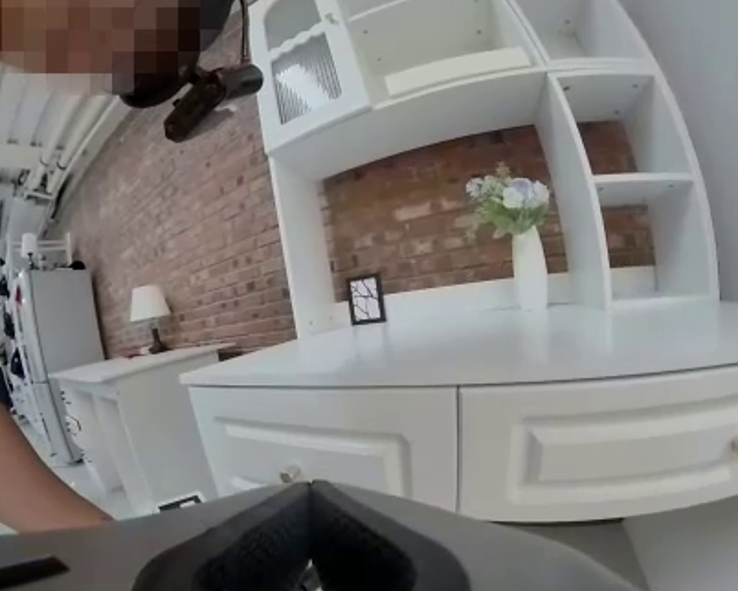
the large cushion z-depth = Not in the image
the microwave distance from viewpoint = Microwave not visible
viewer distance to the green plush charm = No green plush charm in view
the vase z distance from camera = 2.1 ft
